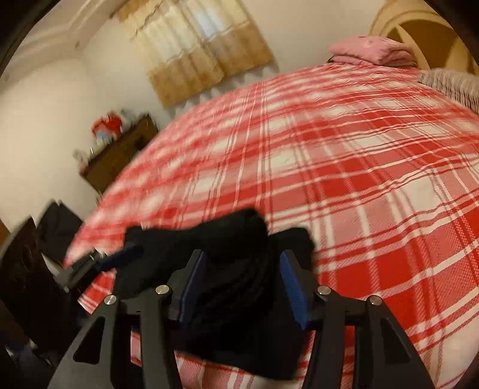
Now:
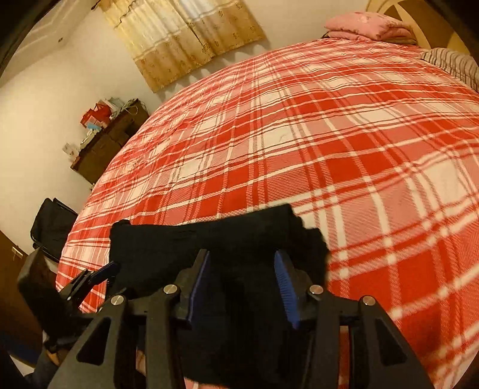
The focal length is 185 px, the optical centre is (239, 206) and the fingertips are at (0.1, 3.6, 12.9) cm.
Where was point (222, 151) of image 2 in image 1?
[234, 171]
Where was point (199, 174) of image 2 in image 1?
[213, 190]
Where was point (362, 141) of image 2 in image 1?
[354, 164]
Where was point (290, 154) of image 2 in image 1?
[292, 175]
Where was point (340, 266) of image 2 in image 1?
[328, 261]
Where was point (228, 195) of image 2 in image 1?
[239, 208]
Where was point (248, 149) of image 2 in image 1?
[257, 170]
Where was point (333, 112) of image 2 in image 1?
[331, 139]
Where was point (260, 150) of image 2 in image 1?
[267, 171]
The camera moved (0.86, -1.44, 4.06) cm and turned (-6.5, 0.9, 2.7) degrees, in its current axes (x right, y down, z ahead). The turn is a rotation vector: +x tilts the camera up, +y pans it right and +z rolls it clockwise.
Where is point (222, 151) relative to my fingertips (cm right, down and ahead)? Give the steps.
In image 1: (234, 171)
Lens distortion: small
Corrected for the turn = (234, 171) rotated by (6.5, -0.9, -2.7) degrees = (229, 149)
Disparity in x = 229 - 222 = 7 px, too small to triangulate
Estimated depth ~ 27.9 cm
Right of the camera ~ -2.8 cm
Down from the camera ~ -8.5 cm
Offset = (right, down, depth) - fingertips = (-2.8, -8.5, 27.9) - (0.1, 3.6, 12.9) = (-2.9, -12.1, 15.0) cm
Between the fingers? no
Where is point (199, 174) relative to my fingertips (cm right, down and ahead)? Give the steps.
In image 1: (213, 190)
Lens distortion: small
Corrected for the turn = (213, 190) rotated by (6.5, -0.9, -2.7) degrees = (208, 170)
Disparity in x = 208 - 199 = 9 px, too small to triangulate
Estimated depth ~ 27.0 cm
Right of the camera ~ -6.1 cm
Down from the camera ~ -4.7 cm
Offset = (right, down, depth) - fingertips = (-6.1, -4.7, 27.0) - (0.1, 3.6, 12.9) = (-6.2, -8.3, 14.1) cm
Between the fingers? no
